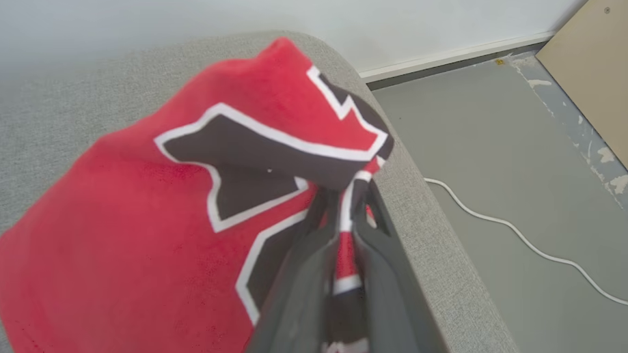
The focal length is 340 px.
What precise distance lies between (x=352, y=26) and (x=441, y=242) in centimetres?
40.6

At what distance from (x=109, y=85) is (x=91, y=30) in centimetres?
16.6

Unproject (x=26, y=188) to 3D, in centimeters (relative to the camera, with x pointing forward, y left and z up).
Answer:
(23.7, 18.5, -0.8)

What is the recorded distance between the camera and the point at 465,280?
0.253m

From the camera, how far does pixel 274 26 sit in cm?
48.7

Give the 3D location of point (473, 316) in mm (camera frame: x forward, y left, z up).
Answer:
(243, -122, -108)

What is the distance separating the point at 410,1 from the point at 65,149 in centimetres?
51.6

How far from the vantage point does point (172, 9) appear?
418 mm

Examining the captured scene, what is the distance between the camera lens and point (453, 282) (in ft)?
0.835

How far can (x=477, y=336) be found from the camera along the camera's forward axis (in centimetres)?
23.8

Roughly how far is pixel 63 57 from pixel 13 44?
0.148 feet

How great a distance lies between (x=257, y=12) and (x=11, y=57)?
276 mm

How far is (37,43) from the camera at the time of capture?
0.395 metres

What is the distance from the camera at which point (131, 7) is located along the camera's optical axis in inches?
15.71

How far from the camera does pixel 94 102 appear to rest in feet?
0.920

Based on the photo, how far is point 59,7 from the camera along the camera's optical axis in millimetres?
373

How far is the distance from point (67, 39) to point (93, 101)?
18.6cm

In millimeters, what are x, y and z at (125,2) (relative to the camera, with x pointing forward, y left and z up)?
(392, 205, 191)
